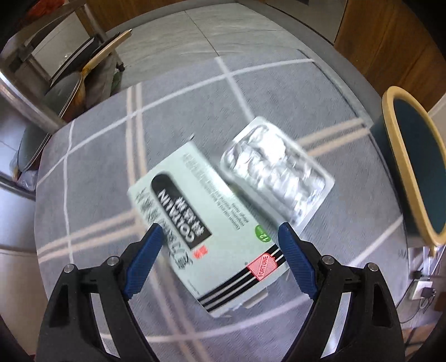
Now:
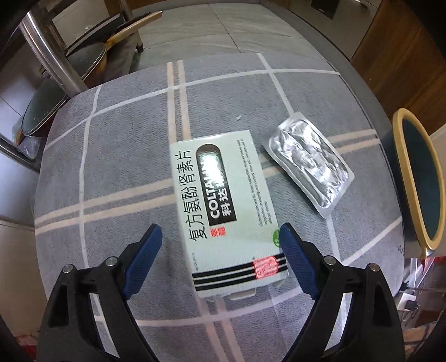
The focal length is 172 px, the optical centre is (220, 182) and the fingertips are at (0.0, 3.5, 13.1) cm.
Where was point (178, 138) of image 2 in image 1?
[136, 169]
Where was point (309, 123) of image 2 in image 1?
[271, 127]
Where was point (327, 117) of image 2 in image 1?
[298, 115]
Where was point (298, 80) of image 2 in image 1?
[261, 79]
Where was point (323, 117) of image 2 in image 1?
[292, 116]
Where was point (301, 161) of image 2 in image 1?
[260, 174]
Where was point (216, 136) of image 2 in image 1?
[166, 161]
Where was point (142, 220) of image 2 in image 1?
[117, 249]
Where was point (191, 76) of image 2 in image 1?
[148, 99]
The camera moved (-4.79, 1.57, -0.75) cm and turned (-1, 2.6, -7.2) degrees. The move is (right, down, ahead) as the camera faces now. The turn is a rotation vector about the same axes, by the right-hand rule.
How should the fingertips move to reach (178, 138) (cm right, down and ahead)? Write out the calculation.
Same point in image 1: (136, 169)
Lens distortion: too large to triangulate
Estimated depth ≈ 16.0 cm
Right of the camera ≈ -4.1 cm
Down from the camera ≈ -4.3 cm
From the fingertips = (right, down, depth) − fingertips = (-4.1, -4.3, 16.0) − (0.0, 3.5, 13.1) = (-4.1, -7.8, 2.9) cm
Would the fingertips close on that exact spot? no
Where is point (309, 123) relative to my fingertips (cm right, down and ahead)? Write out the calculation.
Same point in image 1: (271, 127)
Lens distortion: too large to triangulate
Estimated depth ≈ 15.8 cm
Right of the camera ≈ 9.5 cm
Down from the camera ≈ -6.3 cm
From the fingertips = (right, down, depth) − fingertips = (9.5, -6.3, 15.8) − (0.0, 3.5, 13.1) = (9.5, -9.8, 2.7) cm
Would the fingertips close on that exact spot? no
